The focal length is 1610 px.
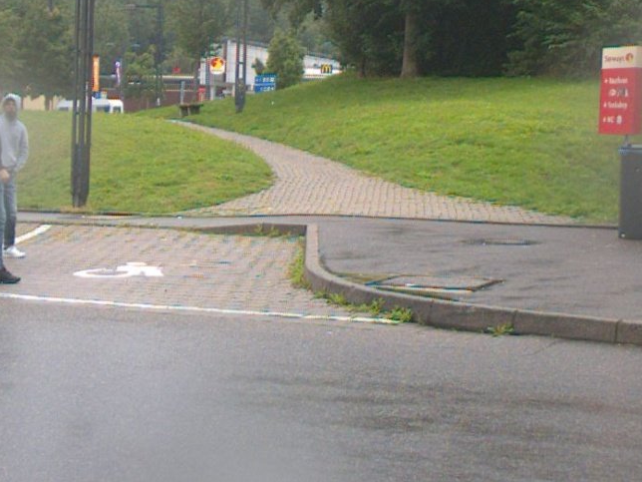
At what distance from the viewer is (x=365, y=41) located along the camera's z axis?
176 feet

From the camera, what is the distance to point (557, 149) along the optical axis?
29.0 m

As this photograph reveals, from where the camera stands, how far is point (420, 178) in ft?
83.7

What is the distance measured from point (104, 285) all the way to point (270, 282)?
150 cm

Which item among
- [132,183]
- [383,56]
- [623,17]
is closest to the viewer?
[132,183]

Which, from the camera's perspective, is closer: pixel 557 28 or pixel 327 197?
pixel 327 197

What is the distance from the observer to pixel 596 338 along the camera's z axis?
1090 centimetres

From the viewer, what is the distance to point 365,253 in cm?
1562

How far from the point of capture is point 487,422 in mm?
8161

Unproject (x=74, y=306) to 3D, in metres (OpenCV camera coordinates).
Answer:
(-1.98, 0.51, 12.93)

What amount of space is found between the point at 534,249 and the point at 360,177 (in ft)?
33.8

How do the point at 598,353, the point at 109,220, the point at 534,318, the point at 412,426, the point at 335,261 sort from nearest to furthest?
the point at 412,426 → the point at 598,353 → the point at 534,318 → the point at 335,261 → the point at 109,220

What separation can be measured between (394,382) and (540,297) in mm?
3147

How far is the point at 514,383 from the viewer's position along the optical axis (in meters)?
9.28

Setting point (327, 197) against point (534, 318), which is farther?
point (327, 197)

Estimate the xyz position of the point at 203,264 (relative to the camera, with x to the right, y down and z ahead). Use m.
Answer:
(-1.18, 0.23, 16.29)

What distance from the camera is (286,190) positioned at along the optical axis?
24.0m

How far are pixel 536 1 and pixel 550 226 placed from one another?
23786mm

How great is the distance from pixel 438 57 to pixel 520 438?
141ft

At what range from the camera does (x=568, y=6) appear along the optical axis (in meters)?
41.2

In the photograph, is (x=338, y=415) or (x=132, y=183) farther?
(x=132, y=183)

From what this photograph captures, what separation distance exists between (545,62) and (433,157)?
16.5m

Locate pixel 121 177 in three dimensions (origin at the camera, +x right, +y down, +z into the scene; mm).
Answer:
(-3160, -948, 25298)
